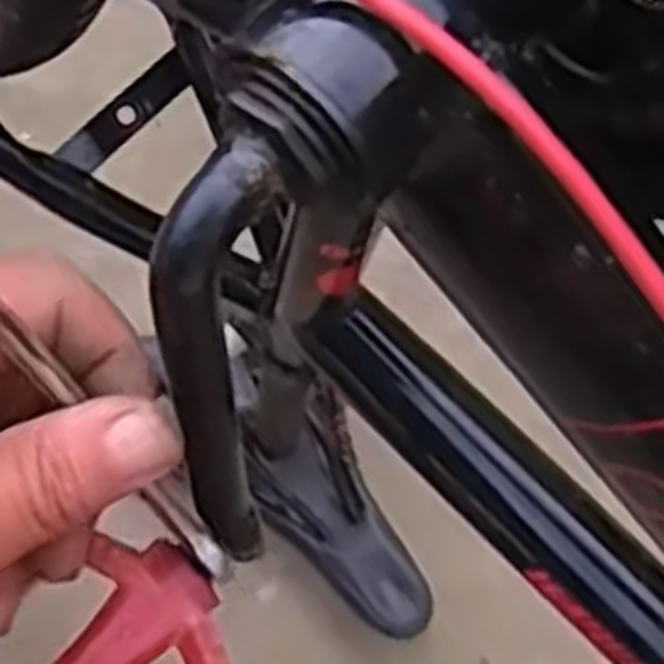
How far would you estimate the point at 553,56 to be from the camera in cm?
30.8

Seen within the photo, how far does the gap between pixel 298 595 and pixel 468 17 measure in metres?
0.533

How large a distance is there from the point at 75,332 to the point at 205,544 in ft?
0.247

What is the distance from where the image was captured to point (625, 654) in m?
0.451

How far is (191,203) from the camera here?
25.4 centimetres

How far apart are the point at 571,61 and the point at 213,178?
10.2 centimetres

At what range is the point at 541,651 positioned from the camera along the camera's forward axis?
0.733 m

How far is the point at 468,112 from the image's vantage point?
0.258 meters

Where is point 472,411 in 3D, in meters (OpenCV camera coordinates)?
(0.049, 0.028, 0.460)

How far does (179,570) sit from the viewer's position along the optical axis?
0.345 metres

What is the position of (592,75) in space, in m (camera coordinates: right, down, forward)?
(0.061, -0.061, 0.305)

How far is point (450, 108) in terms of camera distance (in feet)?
0.841

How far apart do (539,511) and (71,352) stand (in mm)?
218

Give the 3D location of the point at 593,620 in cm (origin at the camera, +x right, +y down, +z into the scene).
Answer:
(8.8, 9.8, 44.9)

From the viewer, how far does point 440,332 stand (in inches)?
22.61

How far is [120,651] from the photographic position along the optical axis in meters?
0.334
